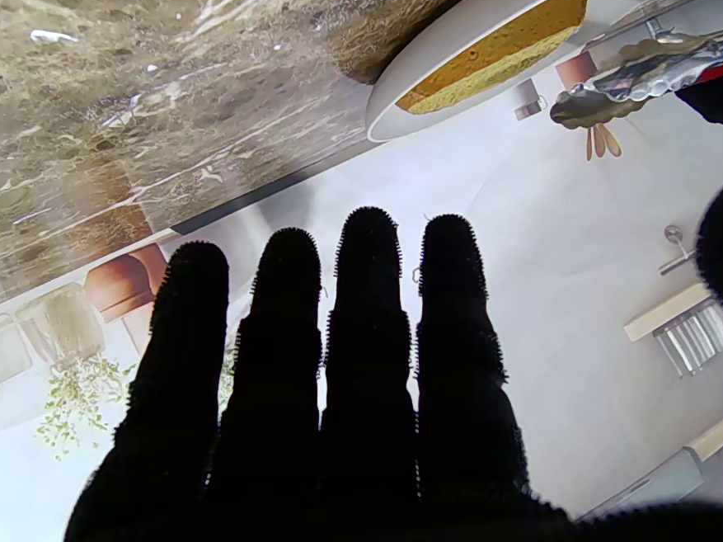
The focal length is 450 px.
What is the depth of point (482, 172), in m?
0.72
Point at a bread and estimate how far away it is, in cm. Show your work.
Location: (516, 45)
Edges: (408, 112), (586, 3)
Size in pixels = sqrt((586 - 408)^2 + (112 - 3)^2) = 209 px
Physical size ≈ 15.9 cm
Depth = focal length * physical size / size in pixels = 450 * 15.9 / 209 = 34.2 cm
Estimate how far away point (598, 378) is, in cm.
69.6
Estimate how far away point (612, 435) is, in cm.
68.5
